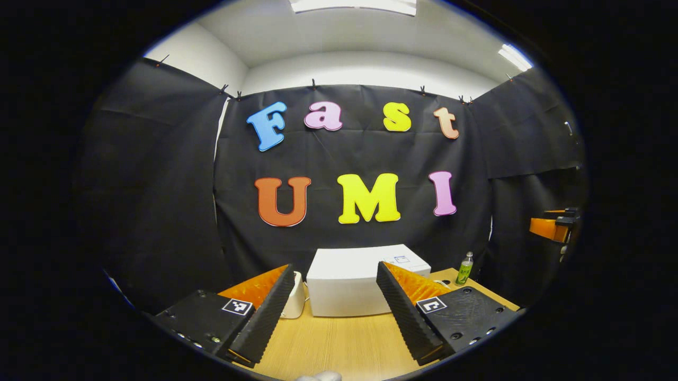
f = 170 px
Q: distance from camera to the spot at pixel x=474, y=196? Answer in a sentence.
A: It's about 789 millimetres away.
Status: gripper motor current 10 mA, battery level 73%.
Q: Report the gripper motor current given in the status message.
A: 10 mA
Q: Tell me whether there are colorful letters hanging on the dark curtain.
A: Yes, colorful letters are hanging on the dark curtain.
Q: Find the depth of the spot at x=352, y=283. Tell me briefly.
A: Roughly 421 millimetres.
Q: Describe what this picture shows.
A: A fisheye view shows an open gripper with black and orange fingers over a wooden table holding a white box-like object and a green bottle, in front of a black curtain with colorful letters.
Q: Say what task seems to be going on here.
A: The gripper seems to be held open facing a white box-like object on a table, but the exact task isn't clear.
Q: Camera distance of the slim green bottle at x=464, y=269? Tell me briefly.
A: About 507 millimetres from the camera.
Q: What's the distance between the spot at x=352, y=283 and the slim green bottle at x=464, y=269? Tell me briefly.
A: Best guess: 519 millimetres.
